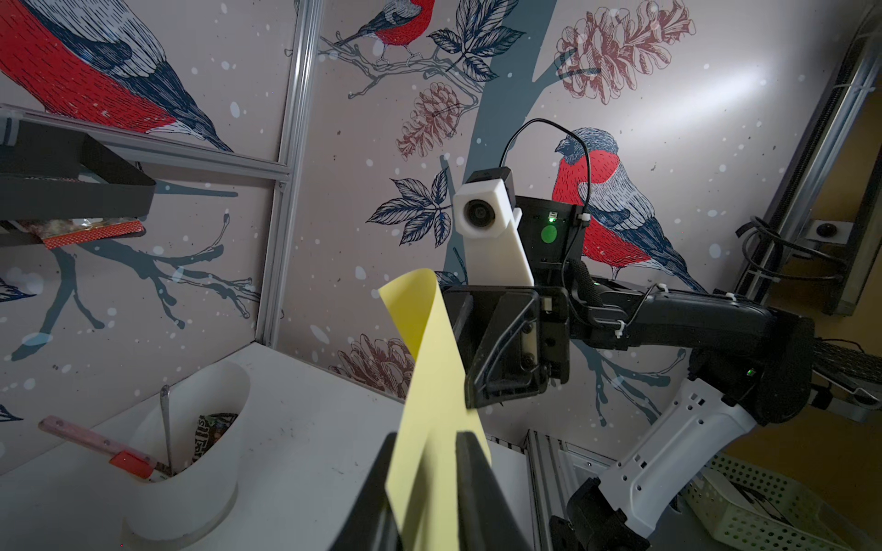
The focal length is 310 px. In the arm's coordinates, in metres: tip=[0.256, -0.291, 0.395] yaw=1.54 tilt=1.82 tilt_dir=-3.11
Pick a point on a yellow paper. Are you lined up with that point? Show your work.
Yellow paper: at (421, 479)
Spot straight below the gripper: (435, 444)
Offset right in the image ≈ -0.005 m
Offset up in the image ≈ -0.019 m
Image right, in the arm's axes = (cos(yaw), sin(yaw)) = (cos(1.54), sin(1.54)) = (0.031, 1.000)
Image up, in the arm's axes = (-sin(yaw), cos(yaw)) = (-1.000, 0.031)
Move = offset right · image right + offset up · image up = -0.005 · (0.031, 1.000) + (-0.019) · (-1.000, 0.031) = (0.019, -0.006) m
Target = tip + move = (0.256, -0.291) + (0.019, -0.006) = (0.275, -0.297) m
Distance to move = √(0.019² + (-0.006)²) = 0.01992 m
Lined up (within 0.02 m)? 0.01992 < 0.02, so yes
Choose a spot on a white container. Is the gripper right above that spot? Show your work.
White container: at (170, 508)
Spot straight below the gripper: (435, 444)
Offset right in the image ≈ -0.233 m
Offset up in the image ≈ 0.196 m (as if seen from straight overhead; perspective puts the point's pixel below the landing spot)
Image right, in the arm's axes = (cos(yaw), sin(yaw)) = (cos(1.54), sin(1.54)) = (0.031, 1.000)
Image up, in the arm's axes = (-sin(yaw), cos(yaw)) = (-1.000, 0.031)
Move = offset right · image right + offset up · image up = -0.233 · (0.031, 1.000) + 0.196 · (-1.000, 0.031) = (-0.203, -0.227) m
Target = tip + move = (0.256, -0.291) + (-0.203, -0.227) = (0.053, -0.518) m
Distance to move = √((-0.203)² + (-0.227)²) = 0.305 m
Lined up (within 0.02 m)? 0.305 ≥ 0.02, so no
